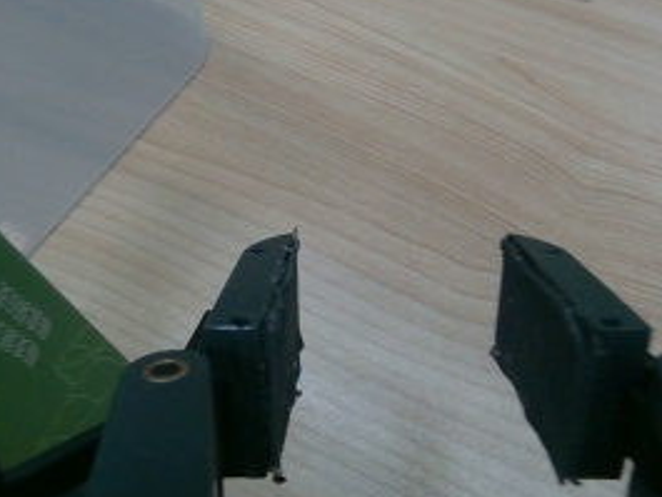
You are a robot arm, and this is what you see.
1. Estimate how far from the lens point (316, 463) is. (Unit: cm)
I'd estimate 14.9 cm.
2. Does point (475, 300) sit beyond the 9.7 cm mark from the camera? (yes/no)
yes
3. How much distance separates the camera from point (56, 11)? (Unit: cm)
I'd estimate 15.0 cm.
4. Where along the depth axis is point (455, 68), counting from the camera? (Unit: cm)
Roughly 22.1 cm from the viewpoint.
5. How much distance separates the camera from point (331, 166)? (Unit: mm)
About 197 mm from the camera.
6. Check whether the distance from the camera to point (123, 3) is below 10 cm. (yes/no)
no
